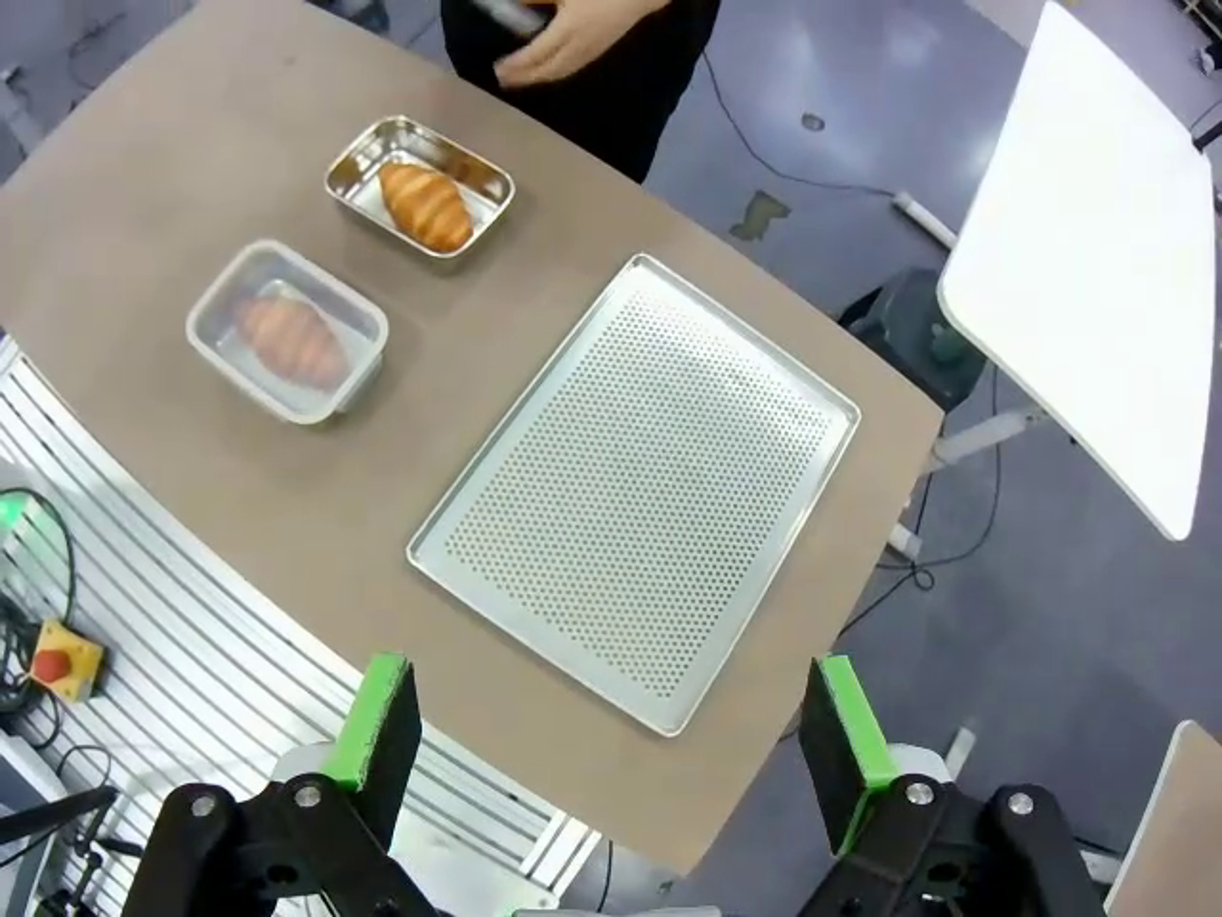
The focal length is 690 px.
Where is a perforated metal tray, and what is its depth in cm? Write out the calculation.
Location: (621, 524)
Opposite edges: (517, 400), (768, 581)
Apparent size = √((768 − 517)² + (581 − 400)²) = 309 px
True size ≈ 30.6 cm
Depth = focal length × true size / apparent size = 690 × 30.6 / 309 = 68.3 cm
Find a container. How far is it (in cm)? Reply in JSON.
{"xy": [264, 268], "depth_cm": 62.5}
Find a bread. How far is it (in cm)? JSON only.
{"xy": [422, 199], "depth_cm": 65.8}
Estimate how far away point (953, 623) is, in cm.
167.7
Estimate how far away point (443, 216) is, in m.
0.665
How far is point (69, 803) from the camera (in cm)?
48.6
